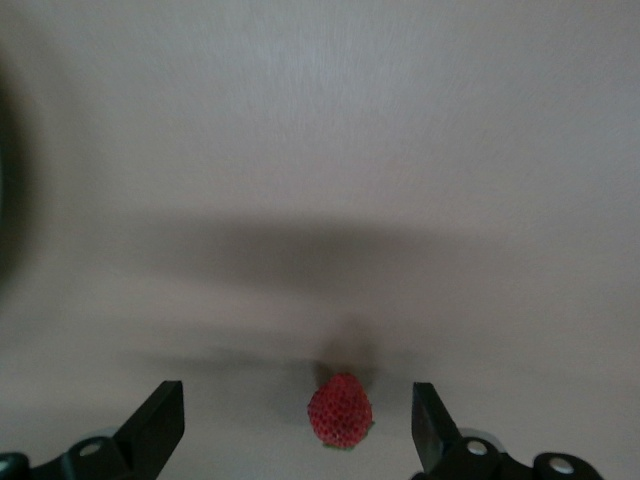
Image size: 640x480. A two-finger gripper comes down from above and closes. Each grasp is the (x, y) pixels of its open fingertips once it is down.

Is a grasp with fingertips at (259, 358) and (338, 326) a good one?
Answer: No

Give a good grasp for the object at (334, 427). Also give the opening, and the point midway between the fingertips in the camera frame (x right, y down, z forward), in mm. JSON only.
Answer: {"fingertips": [[287, 401], [389, 394]], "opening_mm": 51, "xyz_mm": [8, 76, 192]}

